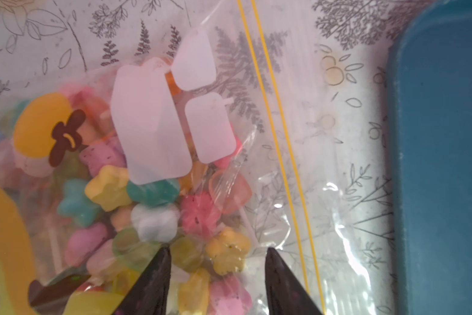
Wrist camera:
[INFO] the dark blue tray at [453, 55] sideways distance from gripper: Right by 12 cm.
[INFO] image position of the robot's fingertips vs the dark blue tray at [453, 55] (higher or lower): Lower.
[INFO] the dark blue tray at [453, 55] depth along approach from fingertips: 5 cm.
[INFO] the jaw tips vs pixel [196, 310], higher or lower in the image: Higher.
